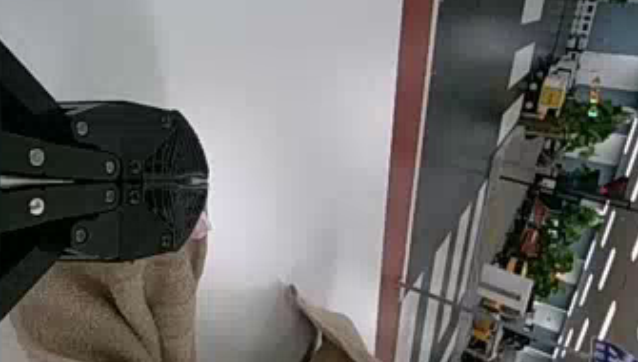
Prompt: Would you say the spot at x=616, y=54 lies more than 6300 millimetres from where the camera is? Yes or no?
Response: Yes

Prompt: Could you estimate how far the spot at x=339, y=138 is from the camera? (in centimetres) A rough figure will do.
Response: ~51 centimetres

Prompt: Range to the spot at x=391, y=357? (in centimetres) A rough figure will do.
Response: ~424 centimetres

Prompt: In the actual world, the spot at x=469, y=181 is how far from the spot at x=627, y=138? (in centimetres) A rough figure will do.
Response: ~1003 centimetres

